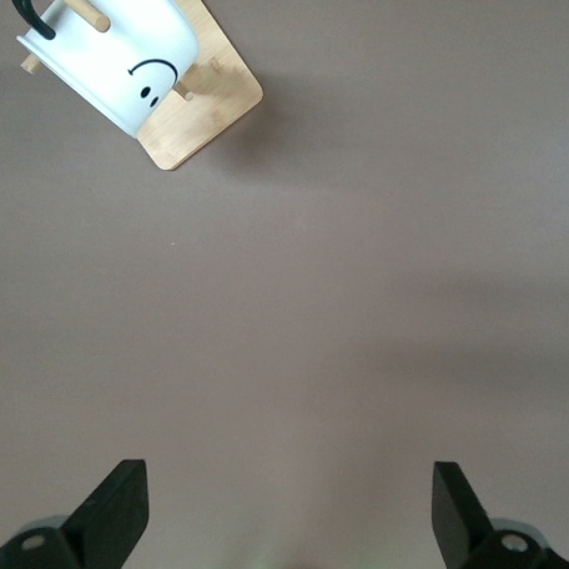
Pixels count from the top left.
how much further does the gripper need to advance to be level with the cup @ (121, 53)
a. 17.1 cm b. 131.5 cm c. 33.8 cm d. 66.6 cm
a.
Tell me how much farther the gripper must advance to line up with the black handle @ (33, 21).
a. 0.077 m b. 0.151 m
b.
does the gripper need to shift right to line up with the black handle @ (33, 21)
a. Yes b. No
b.
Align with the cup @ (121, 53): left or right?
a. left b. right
a.
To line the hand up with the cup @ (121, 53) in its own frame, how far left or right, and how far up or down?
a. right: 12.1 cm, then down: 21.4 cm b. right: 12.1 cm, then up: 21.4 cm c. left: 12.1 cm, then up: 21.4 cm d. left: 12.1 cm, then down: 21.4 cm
c.
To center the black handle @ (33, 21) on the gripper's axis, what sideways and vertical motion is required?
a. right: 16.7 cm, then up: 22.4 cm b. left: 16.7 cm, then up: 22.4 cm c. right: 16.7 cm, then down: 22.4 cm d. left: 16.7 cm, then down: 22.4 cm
b.
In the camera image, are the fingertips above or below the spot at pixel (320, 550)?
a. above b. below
a.
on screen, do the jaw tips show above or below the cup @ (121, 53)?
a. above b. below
b.
